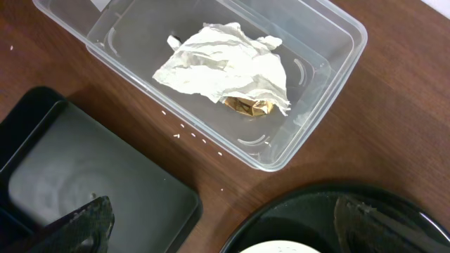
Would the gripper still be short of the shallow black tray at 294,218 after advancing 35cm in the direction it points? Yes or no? No.
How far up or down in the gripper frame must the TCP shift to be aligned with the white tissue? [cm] 1.4 up
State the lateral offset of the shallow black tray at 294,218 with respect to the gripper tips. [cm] 9.3 to the right
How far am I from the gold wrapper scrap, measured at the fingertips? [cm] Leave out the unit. 21.5
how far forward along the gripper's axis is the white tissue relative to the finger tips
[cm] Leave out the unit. 22.6
